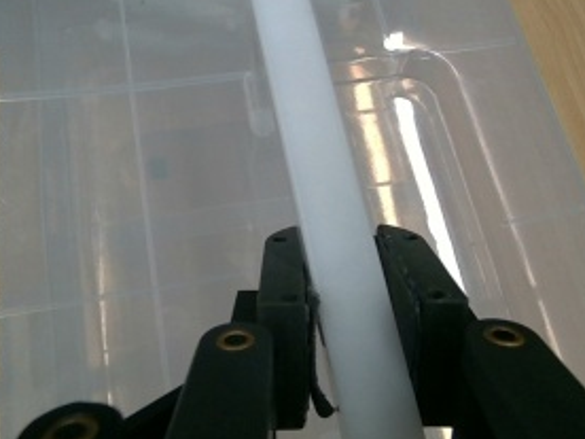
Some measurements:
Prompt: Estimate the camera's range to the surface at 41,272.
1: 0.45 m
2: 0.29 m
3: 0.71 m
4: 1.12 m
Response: 2

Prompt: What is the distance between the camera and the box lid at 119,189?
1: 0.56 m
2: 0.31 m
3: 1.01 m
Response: 2

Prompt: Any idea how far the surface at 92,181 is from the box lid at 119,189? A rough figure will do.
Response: 0.02 m

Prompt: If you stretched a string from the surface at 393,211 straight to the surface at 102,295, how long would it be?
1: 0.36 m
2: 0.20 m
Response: 2

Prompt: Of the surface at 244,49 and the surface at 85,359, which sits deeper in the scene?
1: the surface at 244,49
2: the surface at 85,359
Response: 1

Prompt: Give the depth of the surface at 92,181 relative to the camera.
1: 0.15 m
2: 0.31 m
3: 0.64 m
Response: 2

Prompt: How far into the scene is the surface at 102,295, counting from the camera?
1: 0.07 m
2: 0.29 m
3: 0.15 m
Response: 2

